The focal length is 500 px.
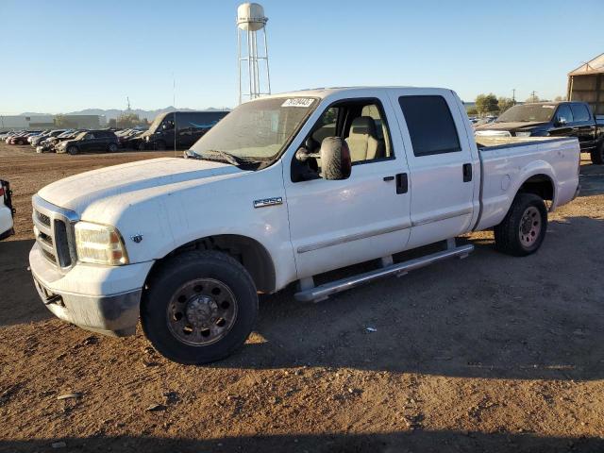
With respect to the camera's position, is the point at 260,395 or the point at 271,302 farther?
the point at 271,302

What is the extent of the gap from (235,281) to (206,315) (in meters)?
0.31

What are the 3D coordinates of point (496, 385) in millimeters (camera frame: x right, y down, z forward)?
(1279, 1043, 3295)

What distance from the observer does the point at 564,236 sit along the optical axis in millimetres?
6855

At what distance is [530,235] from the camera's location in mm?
5992

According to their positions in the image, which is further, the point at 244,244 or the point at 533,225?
the point at 533,225

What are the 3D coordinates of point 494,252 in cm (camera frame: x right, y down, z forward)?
(236, 32, 615)

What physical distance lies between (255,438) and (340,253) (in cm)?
181

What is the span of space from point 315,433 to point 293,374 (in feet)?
2.21

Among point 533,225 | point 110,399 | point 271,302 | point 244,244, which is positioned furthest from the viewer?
point 533,225

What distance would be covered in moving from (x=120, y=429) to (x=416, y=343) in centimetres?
220

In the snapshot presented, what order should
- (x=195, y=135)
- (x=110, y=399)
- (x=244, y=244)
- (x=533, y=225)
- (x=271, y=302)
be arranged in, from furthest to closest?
(x=195, y=135) → (x=533, y=225) → (x=271, y=302) → (x=244, y=244) → (x=110, y=399)

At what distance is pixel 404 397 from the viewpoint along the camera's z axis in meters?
3.18

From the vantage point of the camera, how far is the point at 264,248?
3.78m

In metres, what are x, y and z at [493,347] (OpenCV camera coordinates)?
(1.45, 0.92, 3.80)

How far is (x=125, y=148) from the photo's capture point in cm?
3156

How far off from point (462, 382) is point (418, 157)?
211cm

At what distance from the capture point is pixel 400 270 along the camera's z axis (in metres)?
4.66

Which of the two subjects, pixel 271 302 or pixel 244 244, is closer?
pixel 244 244

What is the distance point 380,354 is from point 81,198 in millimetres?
2391

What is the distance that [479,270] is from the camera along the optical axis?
5520 mm

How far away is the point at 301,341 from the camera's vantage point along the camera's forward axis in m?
3.96

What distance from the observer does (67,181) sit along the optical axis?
13.2ft
